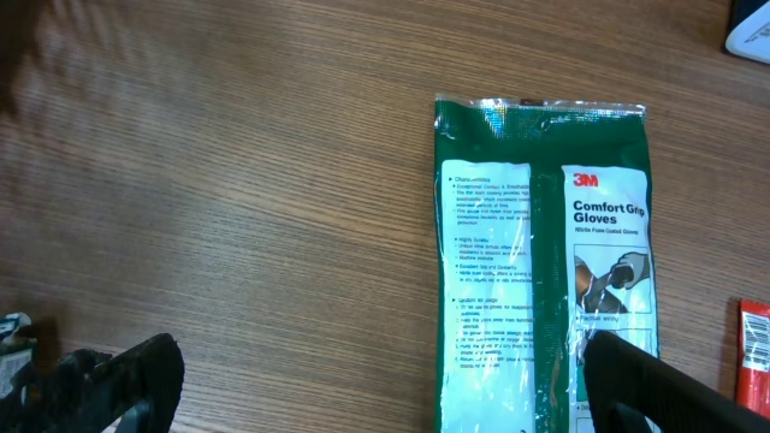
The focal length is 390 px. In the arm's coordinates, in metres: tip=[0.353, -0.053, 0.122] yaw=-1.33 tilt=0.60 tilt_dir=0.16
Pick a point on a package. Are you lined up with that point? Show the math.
Package: pixel (544, 188)
Going straight down, the gripper lands at: (371, 308)
Gap right in the picture ≈ 0.101 m
Gap up in the picture ≈ 0.070 m
Picture right, in the arm's axes = (cos(yaw), sin(yaw)) = (cos(-1.33), sin(-1.33)) = (0.238, -0.971)
Picture up, in the arm's axes = (-sin(yaw), cos(yaw)) = (0.971, 0.238)
Move = gap right · picture right + gap up · picture up = 0.101 · (0.238, -0.971) + 0.070 · (0.971, 0.238) = (0.092, -0.081) m
Goal = tip + move = (0.353, -0.053) + (0.092, -0.081) = (0.445, -0.134) m
Length of the move = √(0.092² + (-0.081)²) = 0.123 m
Lined up (within 0.02 m)? 0.123 ≥ 0.02, so no
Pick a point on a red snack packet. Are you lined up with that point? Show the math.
Red snack packet: pixel (752, 397)
Going straight down, the gripper lands at: (371, 308)
Gap right in the picture ≈ 0.224 m
Gap up in the picture ≈ -0.051 m
Picture right, in the arm's axes = (cos(yaw), sin(yaw)) = (cos(-1.33), sin(-1.33)) = (0.238, -0.971)
Picture up, in the arm's axes = (-sin(yaw), cos(yaw)) = (0.971, 0.238)
Move = gap right · picture right + gap up · picture up = 0.224 · (0.238, -0.971) + (-0.051) · (0.971, 0.238) = (0.004, -0.230) m
Goal = tip + move = (0.353, -0.053) + (0.004, -0.230) = (0.357, -0.283) m
Length of the move = √(0.004² + (-0.230)²) = 0.230 m
Lined up (within 0.02 m)? 0.230 ≥ 0.02, so no
